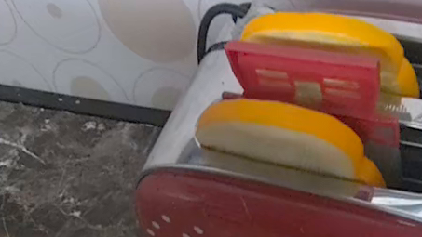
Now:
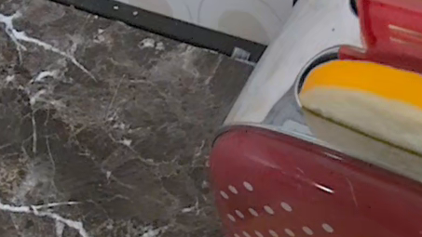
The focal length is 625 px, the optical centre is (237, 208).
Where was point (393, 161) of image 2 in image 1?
[274, 176]
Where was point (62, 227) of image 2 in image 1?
out of view
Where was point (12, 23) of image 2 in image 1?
out of view
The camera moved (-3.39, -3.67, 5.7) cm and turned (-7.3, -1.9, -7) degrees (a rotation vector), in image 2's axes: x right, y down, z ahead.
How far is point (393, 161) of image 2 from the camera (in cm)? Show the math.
Match in image 1: (274, 176)
Lens distortion: small
With the camera's turn undone = (274, 176) rotated by (7.3, 1.9, 7) degrees = (304, 101)
Disparity in x = 304 - 393 = -89 px
Pixels from centre = 304 - 237 = 67 px
Depth = (focal length * move right - pixels from centre * move ahead) / disparity = (625 * (-3.39) - 67 * 5.7) / (-89) = (-2118.75 - 381.9) / (-89) = -2500.65 / (-89) = 28.1 cm
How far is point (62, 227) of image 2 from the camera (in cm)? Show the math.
Match in image 1: out of view, so can't triangulate
Depth by eye: about 53.8 cm
